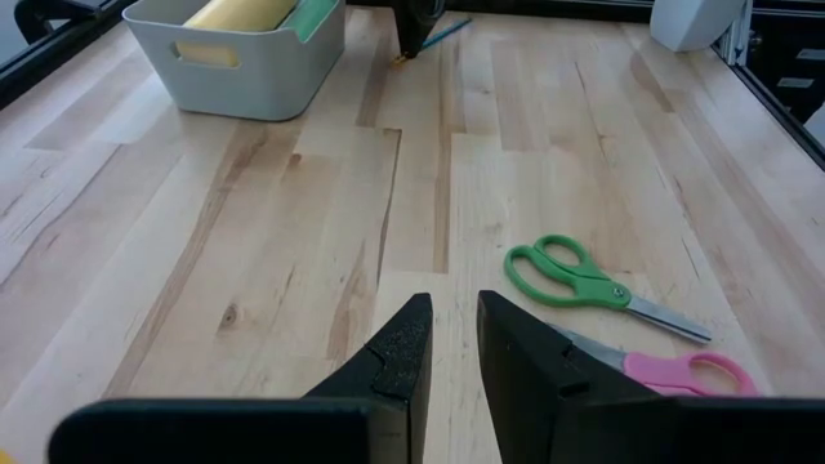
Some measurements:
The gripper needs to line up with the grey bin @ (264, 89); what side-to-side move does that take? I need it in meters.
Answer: About 0.136 meters left, I think.
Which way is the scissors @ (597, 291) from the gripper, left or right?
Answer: Looks like right.
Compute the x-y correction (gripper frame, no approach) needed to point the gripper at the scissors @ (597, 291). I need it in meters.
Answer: The gripper should go 0.101 meters right and 0.065 meters down.
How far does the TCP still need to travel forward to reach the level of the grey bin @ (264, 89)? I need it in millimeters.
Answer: About 266 millimeters along the axis.
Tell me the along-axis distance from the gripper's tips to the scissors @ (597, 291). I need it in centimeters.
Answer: 13.4 centimeters along the approach axis.
